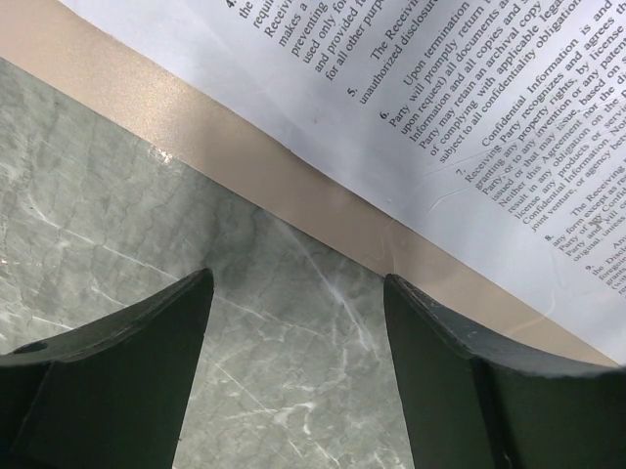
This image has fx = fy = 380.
Operator: With pixel <35, 80> as zero, what's the depth of pixel <377, 397>? [mm]
Robot: ~69 mm
Operator: Estimate depth: pixel <514, 211>. [mm]
Robot: ~142 mm
Operator: How much distance separates the camera from pixel <119, 291>? [mm]
Robot: ~155 mm
Operator: In this picture, how far from the camera is pixel <191, 371>? [mm]
Robot: ~127 mm
Operator: I need to know which is nearer the camera, pixel <480, 347> or pixel <23, 232>.
Robot: pixel <480, 347>
Operator: How far apart, point to point, are pixel <191, 371> and pixel <35, 80>? [mm]
Robot: ~105 mm
